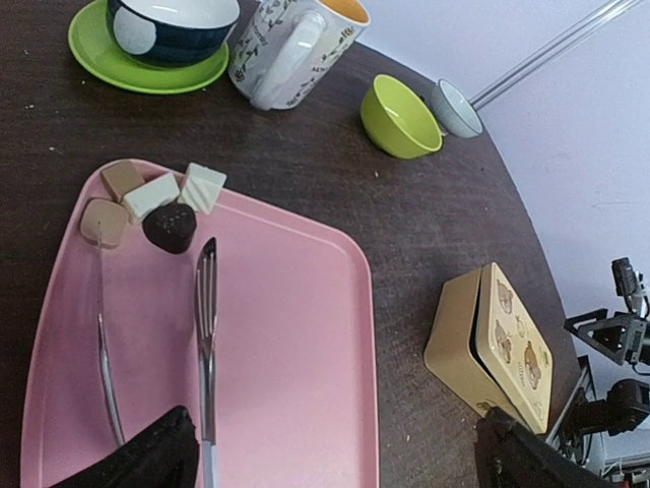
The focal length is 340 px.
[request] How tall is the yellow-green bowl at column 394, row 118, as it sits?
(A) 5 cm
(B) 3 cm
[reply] (A)
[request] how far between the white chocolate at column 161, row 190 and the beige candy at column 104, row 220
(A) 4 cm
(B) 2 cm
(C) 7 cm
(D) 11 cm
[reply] (A)
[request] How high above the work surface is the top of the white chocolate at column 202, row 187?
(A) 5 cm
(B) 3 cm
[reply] (B)
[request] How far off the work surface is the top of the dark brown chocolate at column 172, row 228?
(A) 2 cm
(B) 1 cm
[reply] (A)
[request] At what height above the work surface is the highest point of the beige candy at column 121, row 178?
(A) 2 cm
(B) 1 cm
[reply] (A)
